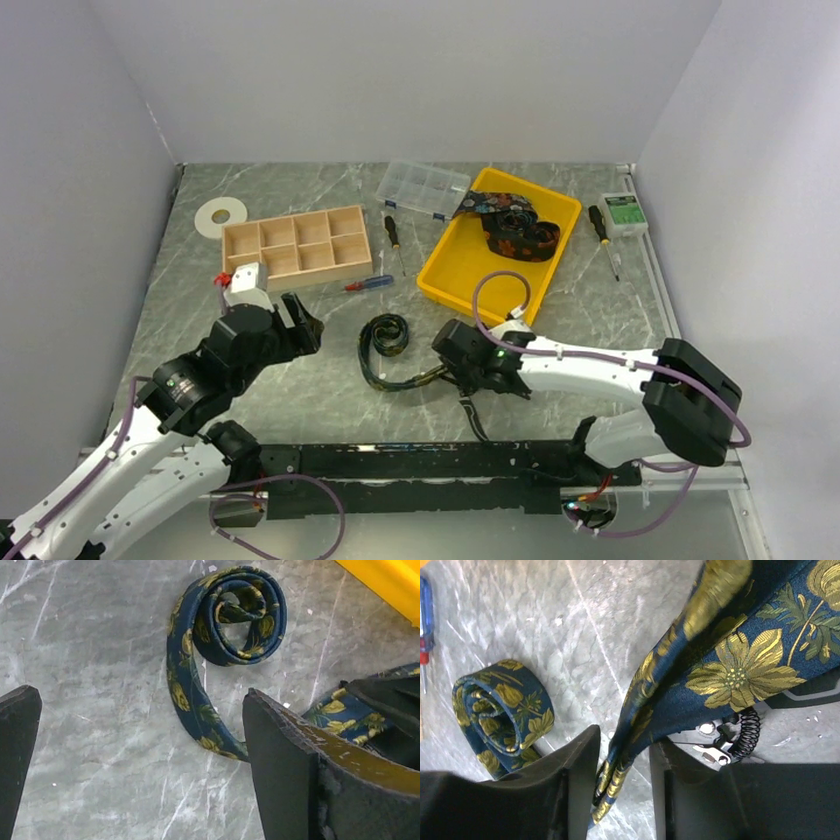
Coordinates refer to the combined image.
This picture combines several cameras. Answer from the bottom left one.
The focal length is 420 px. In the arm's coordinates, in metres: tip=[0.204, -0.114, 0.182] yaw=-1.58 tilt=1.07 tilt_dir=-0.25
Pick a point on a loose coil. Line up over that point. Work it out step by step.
Loose coil: at (236, 615)
Where the gripper would land: (52, 696)
Offset right in the picture ≈ 0.141 m
Offset up in the picture ≈ 0.068 m
Picture right, in the arm's axes = (cos(yaw), sin(yaw)) = (cos(-1.58), sin(-1.58)) = (-0.009, -1.000)
Picture up, in the arm's axes = (-sin(yaw), cos(yaw)) = (1.000, -0.009)
Move = offset right * picture right + offset up * picture up = 0.141 * (-0.009, -1.000) + 0.068 * (1.000, -0.009) = (0.067, -0.142) m
Goal = tip + move = (0.204, -0.114) + (0.067, -0.142) = (0.271, -0.256) m
Distance to move = sqrt(0.067^2 + (-0.142)^2) = 0.157 m
Lined up before the move (within 0.02 m)? 0.157 >= 0.02, so no
